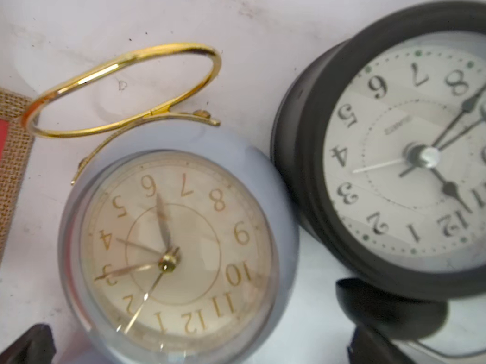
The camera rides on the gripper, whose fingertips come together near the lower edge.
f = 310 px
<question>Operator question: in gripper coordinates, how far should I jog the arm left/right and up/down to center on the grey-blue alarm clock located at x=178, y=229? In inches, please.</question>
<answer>It's 0.3 in to the left and 1.0 in up in the gripper's frame.</answer>
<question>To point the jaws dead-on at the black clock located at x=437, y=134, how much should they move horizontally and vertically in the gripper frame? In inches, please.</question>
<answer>Aligning the claw with the black clock located at x=437, y=134 in the gripper's own frame takes 2.7 in to the right and 2.2 in up.</answer>
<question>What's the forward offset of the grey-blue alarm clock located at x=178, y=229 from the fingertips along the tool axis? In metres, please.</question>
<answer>Around 0.019 m to go.</answer>
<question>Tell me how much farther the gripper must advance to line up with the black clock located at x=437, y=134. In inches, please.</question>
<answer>1.0 in.</answer>
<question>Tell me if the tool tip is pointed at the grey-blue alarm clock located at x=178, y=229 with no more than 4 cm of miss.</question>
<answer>Yes.</answer>
